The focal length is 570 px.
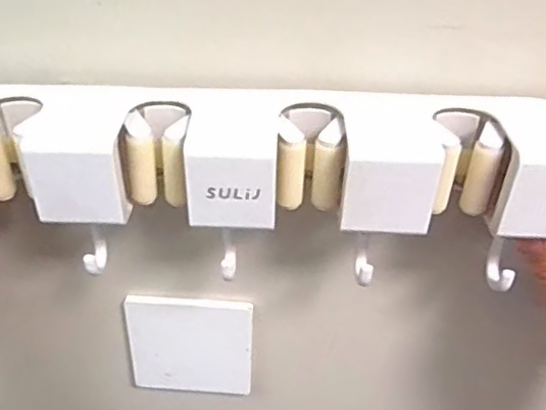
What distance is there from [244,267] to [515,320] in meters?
0.170

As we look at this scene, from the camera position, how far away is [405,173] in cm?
24.3

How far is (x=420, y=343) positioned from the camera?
39.1cm

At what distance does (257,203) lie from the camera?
255mm

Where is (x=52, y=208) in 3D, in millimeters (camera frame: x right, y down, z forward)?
(-100, 1, 258)

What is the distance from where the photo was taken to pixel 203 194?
25.1 cm

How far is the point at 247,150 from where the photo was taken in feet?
0.797

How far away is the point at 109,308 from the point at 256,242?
0.429ft

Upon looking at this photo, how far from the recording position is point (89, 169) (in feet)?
0.796

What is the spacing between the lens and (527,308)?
346mm

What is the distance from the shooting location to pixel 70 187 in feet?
0.816

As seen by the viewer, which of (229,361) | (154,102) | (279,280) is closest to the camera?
(154,102)

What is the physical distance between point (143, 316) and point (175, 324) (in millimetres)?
22

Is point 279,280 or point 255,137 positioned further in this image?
point 279,280

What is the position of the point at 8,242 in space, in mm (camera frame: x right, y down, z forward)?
(-162, 23, 346)

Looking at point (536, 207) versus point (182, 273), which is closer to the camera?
point (536, 207)

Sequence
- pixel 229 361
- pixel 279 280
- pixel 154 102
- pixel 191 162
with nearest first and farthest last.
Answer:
pixel 191 162, pixel 154 102, pixel 279 280, pixel 229 361

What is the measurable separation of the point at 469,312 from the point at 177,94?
0.745 ft

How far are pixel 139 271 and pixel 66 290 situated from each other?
0.056 metres

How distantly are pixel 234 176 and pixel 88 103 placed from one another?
8.1 cm

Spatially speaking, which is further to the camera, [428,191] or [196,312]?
[196,312]

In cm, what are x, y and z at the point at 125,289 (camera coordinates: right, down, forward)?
(-9.9, 5.7, 37.9)

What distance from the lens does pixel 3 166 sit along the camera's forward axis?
26.6cm
